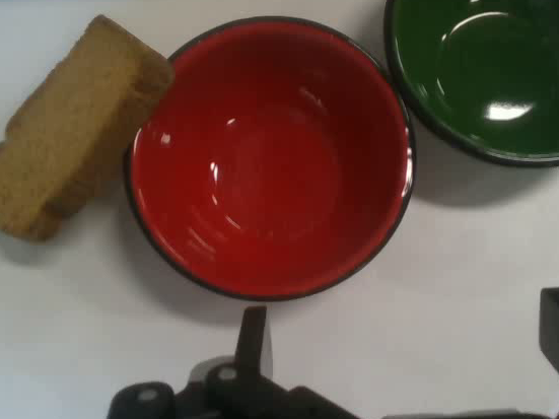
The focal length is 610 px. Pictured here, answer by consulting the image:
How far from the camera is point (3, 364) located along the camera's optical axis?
0.373m

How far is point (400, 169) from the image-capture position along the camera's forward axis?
1.093ft

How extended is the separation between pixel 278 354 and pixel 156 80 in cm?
17.4

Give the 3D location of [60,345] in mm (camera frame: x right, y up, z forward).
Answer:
(-131, -82, 374)

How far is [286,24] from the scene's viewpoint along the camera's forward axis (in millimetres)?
336

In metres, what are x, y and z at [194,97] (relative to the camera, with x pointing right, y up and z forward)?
(-0.049, 0.064, 0.354)

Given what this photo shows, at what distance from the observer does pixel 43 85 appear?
0.372 meters

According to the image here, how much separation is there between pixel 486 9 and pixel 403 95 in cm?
10.5

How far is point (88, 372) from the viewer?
0.371m

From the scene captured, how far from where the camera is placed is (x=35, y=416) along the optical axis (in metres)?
0.368

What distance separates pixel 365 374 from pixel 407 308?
0.153 ft

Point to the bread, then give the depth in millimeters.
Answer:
(65, 142), 339 millimeters

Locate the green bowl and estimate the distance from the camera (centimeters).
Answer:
(502, 61), 38.3 centimeters

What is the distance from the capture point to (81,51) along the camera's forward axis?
35.6 cm

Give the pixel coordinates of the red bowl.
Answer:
(269, 157)

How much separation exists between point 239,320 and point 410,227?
11.9 cm

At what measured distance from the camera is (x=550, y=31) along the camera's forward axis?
38.1 cm
